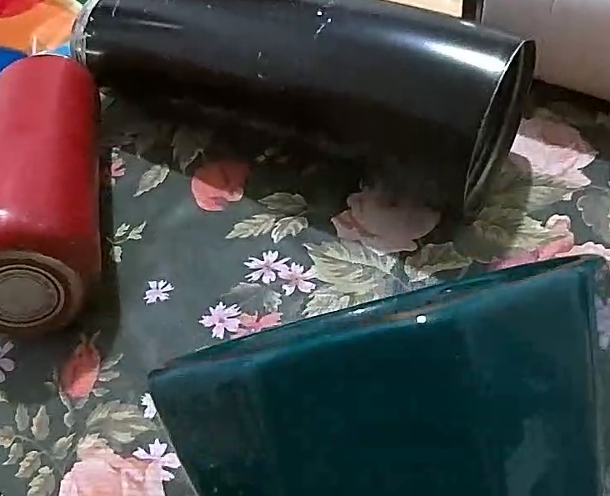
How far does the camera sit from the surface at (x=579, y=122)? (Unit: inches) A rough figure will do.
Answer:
Depth: 8 inches.
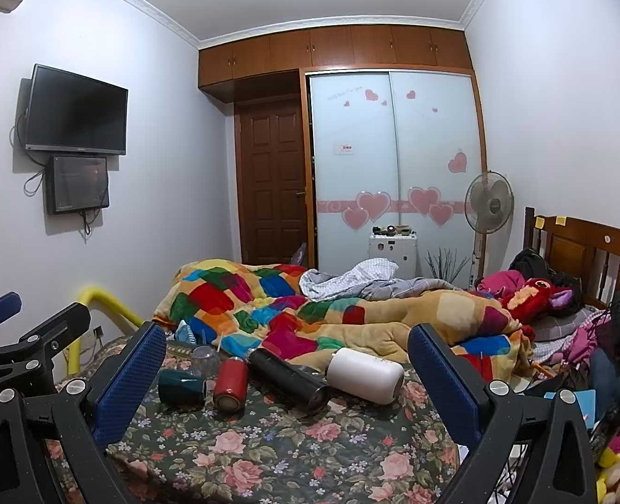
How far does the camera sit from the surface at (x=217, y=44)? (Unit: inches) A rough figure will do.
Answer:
Depth: 85 inches.
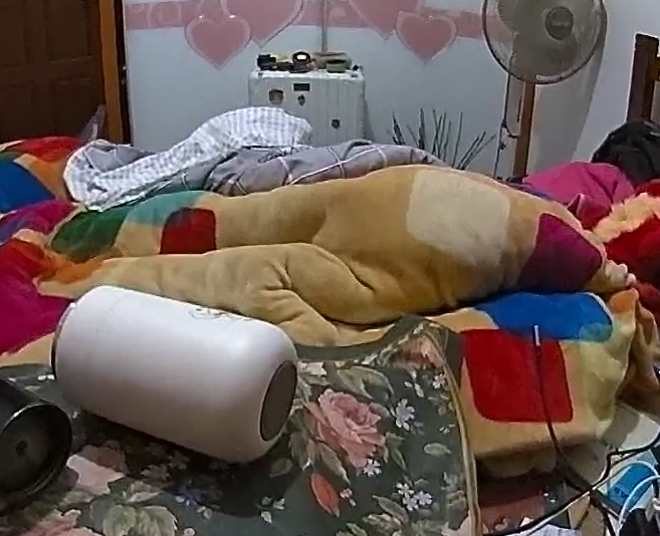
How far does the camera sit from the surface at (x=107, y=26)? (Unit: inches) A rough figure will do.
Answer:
Depth: 78 inches.
